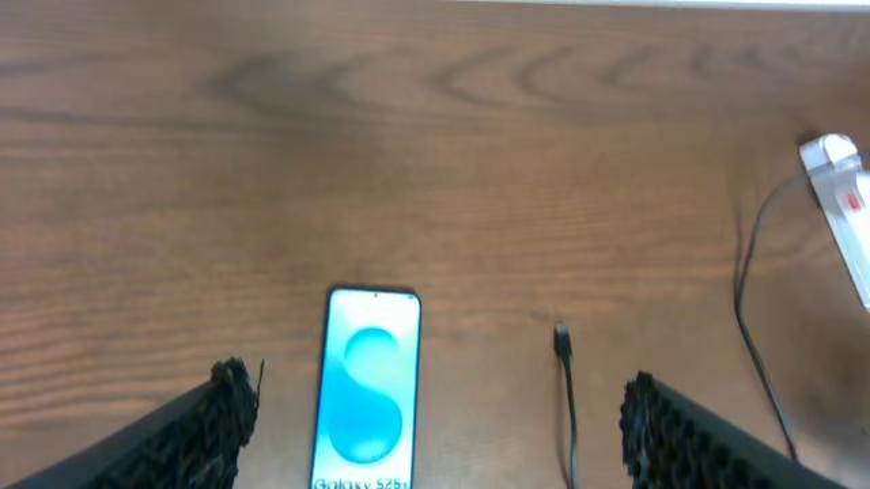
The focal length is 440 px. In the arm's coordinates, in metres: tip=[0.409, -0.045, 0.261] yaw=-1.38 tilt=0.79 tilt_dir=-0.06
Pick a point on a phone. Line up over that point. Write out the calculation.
Phone: pixel (370, 367)
Spot straight below the gripper: (350, 387)
Error right in the picture ≈ 0.014 m
Error up in the picture ≈ 0.016 m
Picture right, in the arm's axes = (cos(yaw), sin(yaw)) = (cos(-1.38), sin(-1.38)) = (0.190, -0.982)
Picture up, in the arm's axes = (-sin(yaw), cos(yaw)) = (0.982, 0.190)
Move = error right × picture right + error up × picture up = 0.014 × (0.190, -0.982) + 0.016 × (0.982, 0.190) = (0.018, -0.011) m
New position = tip + move = (0.409, -0.045) + (0.018, -0.011) = (0.427, -0.056) m
Length of the move = √(0.018² + (-0.011)²) = 0.021 m
Lined up already (within 0.02 m)? 0.021 ≥ 0.02, so no
